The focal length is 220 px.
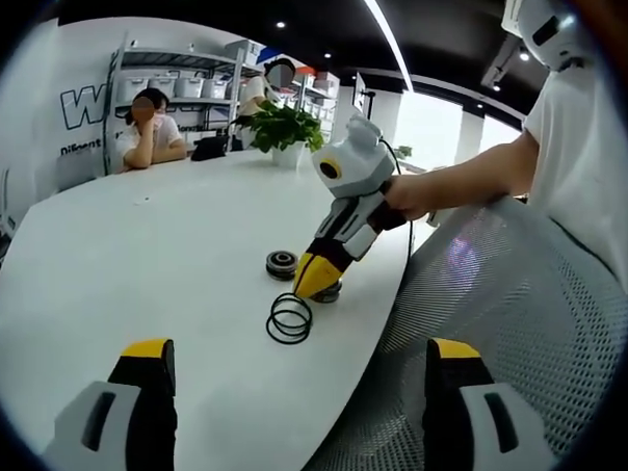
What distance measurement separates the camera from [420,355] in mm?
174

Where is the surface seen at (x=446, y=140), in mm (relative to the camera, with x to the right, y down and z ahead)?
(3417, -2460, 4546)

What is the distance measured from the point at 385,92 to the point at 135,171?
6168mm

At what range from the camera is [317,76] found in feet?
13.608

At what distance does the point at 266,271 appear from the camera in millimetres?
281

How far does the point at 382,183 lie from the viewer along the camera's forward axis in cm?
22.2

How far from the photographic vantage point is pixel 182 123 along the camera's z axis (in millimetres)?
2272

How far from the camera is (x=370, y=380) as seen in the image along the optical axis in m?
0.173

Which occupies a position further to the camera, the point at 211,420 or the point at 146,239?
the point at 146,239

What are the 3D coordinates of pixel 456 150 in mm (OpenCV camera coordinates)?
(3673, -2216, 4478)

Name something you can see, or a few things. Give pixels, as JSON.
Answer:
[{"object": "rubber rings", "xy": [290, 319]}]

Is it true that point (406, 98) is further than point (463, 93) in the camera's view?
Yes

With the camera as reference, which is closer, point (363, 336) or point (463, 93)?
point (363, 336)

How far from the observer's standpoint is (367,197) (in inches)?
8.81

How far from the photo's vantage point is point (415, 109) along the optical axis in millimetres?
4675

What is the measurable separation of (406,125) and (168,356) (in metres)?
6.216

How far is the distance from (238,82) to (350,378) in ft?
9.510

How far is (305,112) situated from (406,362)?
3.239ft
